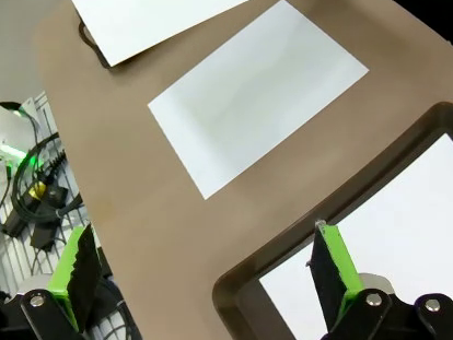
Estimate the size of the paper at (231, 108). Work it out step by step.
Real size ≈ 29.5 cm
Edge pixels: (177, 152), (327, 33)
Size in pixels = √((327 − 177)² + (152 − 33)²) = 191 px
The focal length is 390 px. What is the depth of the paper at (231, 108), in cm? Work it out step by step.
Depth = focal length × real size / size in pixels = 390 × 29.5 / 191 = 60.2 cm
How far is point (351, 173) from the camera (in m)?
0.47
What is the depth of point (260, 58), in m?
0.61
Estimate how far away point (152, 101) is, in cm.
66.7
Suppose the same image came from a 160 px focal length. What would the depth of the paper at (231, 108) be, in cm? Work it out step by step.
Depth = focal length × real size / size in pixels = 160 × 29.5 / 191 = 24.7 cm
